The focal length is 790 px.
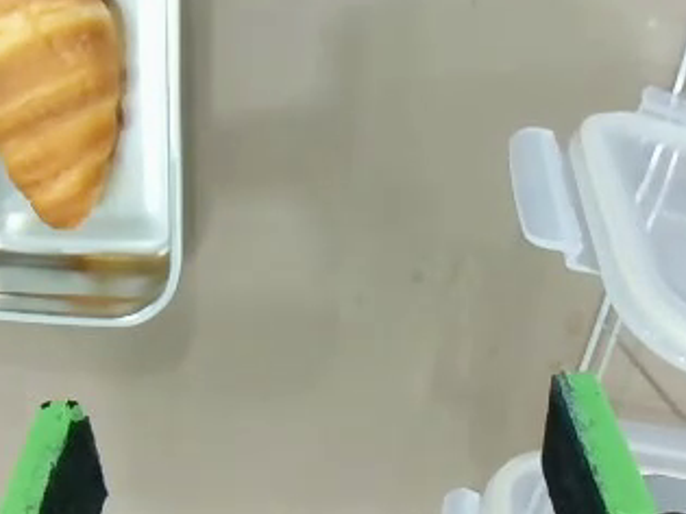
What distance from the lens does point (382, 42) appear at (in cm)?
32.4

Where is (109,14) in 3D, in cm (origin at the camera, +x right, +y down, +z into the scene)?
(-9.8, -10.1, 31.0)

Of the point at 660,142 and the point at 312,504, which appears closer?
the point at 660,142

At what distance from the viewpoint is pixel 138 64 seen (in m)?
0.327

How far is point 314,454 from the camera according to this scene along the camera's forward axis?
0.379m

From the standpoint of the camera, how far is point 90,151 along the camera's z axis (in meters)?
0.316

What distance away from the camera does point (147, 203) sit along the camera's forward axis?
0.346 meters

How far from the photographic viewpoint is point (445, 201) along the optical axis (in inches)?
13.46

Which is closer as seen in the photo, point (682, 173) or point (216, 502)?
point (682, 173)

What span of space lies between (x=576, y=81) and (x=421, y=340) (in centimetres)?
13.6

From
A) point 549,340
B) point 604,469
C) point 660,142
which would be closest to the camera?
point 604,469

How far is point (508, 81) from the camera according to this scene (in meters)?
0.326

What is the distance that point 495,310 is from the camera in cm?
35.6

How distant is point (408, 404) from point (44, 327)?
0.590 ft

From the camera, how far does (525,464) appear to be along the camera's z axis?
334 mm

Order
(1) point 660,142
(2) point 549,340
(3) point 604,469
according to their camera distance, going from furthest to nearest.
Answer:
1. (2) point 549,340
2. (1) point 660,142
3. (3) point 604,469

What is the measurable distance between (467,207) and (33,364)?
0.734 ft

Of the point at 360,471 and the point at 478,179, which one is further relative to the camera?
the point at 360,471

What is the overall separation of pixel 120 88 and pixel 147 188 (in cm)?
4.7

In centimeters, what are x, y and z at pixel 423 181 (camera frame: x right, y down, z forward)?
(3.5, -3.2, 34.0)

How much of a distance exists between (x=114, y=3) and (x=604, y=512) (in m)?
0.296

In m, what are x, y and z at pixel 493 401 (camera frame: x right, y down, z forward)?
(0.072, 0.069, 0.369)

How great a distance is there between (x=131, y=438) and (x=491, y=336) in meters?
0.184
